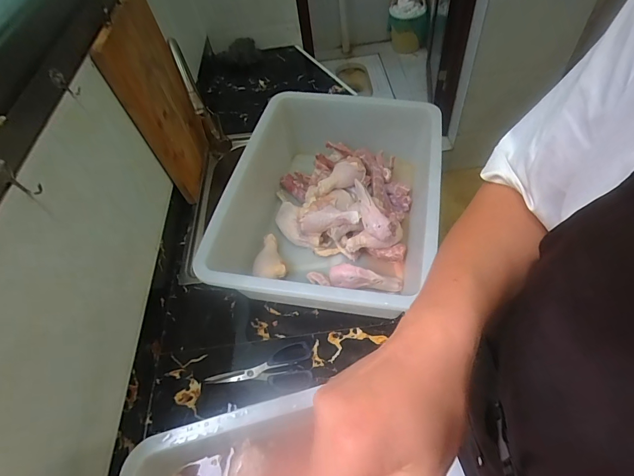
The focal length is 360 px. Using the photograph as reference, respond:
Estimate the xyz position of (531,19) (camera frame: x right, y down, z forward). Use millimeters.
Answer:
(649, -658, 1039)

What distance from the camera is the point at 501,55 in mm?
1125

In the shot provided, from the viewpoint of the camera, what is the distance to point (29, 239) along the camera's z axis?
429mm

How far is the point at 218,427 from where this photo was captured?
446 mm

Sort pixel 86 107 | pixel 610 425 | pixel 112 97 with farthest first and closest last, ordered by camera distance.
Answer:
pixel 112 97 → pixel 86 107 → pixel 610 425

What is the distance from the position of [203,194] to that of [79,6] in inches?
16.74

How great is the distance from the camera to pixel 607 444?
20.4 cm

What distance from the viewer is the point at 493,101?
1.286m

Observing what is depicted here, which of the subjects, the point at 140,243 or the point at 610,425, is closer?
the point at 610,425

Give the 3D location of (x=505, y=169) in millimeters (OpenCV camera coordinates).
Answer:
(170, -61, 312)

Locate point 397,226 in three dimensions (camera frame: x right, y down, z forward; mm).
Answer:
(158, -22, 686)

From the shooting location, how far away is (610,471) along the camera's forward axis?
20.2 cm

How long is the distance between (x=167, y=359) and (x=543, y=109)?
2.179ft

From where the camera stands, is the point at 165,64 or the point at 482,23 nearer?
the point at 165,64

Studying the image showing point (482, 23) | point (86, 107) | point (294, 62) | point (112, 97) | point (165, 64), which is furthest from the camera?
point (294, 62)

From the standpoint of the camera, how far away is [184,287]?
736 millimetres

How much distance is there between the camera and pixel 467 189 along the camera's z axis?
1608 millimetres

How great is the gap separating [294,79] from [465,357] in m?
1.025

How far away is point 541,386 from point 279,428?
0.369 m

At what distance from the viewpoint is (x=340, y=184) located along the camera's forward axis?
0.744m

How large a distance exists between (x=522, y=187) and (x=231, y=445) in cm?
47.3

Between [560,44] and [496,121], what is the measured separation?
1.094 feet

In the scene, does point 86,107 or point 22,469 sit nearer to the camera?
point 22,469
